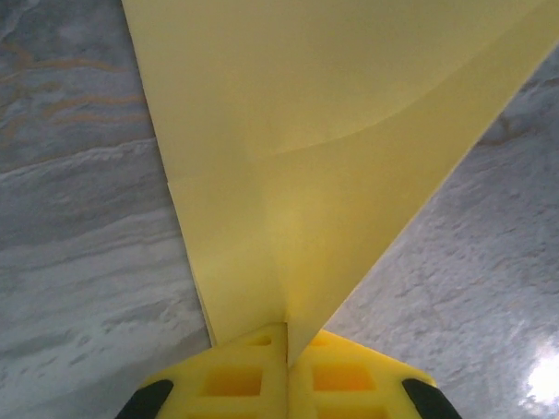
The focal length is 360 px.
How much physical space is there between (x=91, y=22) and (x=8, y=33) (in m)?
0.015

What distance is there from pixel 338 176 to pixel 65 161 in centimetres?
6.6

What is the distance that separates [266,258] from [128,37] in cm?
6.0

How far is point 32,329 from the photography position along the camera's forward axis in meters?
0.074

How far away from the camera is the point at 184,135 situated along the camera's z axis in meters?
0.084

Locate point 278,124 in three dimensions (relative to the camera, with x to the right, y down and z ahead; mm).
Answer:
(0, -22, 91)

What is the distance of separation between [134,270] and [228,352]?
1.10 inches

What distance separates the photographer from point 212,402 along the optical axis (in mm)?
58

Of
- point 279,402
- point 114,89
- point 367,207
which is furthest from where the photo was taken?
point 367,207

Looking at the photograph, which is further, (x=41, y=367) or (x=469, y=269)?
(x=469, y=269)

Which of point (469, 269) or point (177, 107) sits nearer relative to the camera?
point (177, 107)

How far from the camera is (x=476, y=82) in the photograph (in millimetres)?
118

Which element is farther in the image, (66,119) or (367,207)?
(367,207)

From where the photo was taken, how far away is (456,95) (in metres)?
0.115

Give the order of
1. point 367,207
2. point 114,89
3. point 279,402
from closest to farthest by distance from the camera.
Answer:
point 279,402
point 114,89
point 367,207

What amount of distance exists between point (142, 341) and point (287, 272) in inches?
1.49

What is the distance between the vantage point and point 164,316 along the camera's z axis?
0.084m

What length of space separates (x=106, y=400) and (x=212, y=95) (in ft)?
0.240

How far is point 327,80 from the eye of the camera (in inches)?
3.81

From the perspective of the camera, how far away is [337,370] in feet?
0.233

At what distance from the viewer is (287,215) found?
0.093 metres

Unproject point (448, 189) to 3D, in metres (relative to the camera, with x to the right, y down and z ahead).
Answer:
(0.054, -0.006, 0.115)

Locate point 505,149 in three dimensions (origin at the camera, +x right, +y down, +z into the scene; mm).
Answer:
(79, -21, 124)
